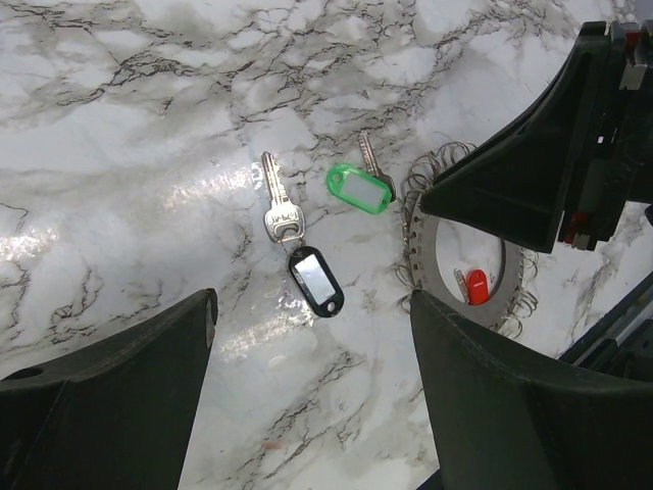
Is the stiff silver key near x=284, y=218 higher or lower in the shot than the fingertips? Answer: higher
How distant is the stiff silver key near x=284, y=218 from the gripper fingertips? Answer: around 9.7 cm
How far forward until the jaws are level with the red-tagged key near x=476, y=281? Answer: around 10.4 cm
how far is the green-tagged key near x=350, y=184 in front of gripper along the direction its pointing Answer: around 11.7 cm
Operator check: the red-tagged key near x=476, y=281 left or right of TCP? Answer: right
